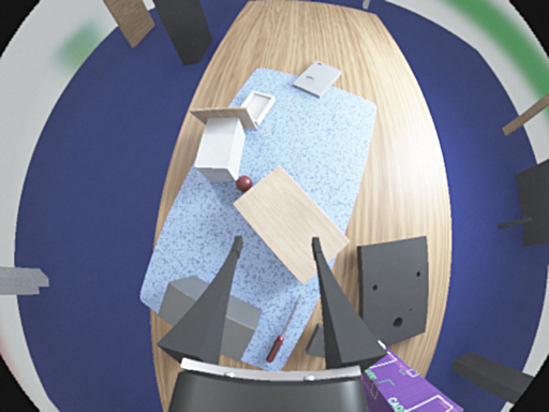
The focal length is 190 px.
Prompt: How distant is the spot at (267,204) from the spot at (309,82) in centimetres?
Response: 30 centimeters.

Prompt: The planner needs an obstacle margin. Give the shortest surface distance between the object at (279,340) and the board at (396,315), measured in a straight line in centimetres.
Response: 10 centimeters.

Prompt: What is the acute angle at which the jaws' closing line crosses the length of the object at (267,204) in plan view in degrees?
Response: 48 deg.

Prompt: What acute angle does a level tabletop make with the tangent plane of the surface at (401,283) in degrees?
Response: 0 deg.

